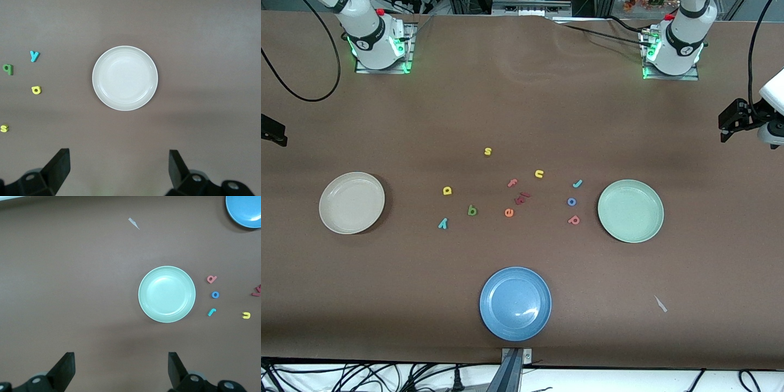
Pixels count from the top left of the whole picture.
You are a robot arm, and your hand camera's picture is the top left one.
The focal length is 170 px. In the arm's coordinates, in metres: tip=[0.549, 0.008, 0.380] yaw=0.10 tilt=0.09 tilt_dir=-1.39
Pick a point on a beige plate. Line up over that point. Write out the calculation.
Beige plate: at (124, 78)
Spot straight below the gripper: (126, 86)
Gap right in the image ≈ -0.005 m
Gap up in the image ≈ 0.026 m
Image right, in the arm's axes = (cos(yaw), sin(yaw)) = (cos(0.10), sin(0.10)) = (0.995, 0.100)
Image up, in the arm's axes = (-sin(yaw), cos(yaw)) = (-0.100, 0.995)
Move = gap right × image right + gap up × image up = -0.005 × (0.995, 0.100) + 0.026 × (-0.100, 0.995) = (-0.008, 0.025) m
New position = tip + move = (0.549, 0.008) + (-0.008, 0.025) = (0.541, 0.033) m
Distance to move = √((-0.008)² + 0.025²) = 0.026 m
Lined up before moving (within 0.02 m)? 0.026 ≥ 0.02, so no
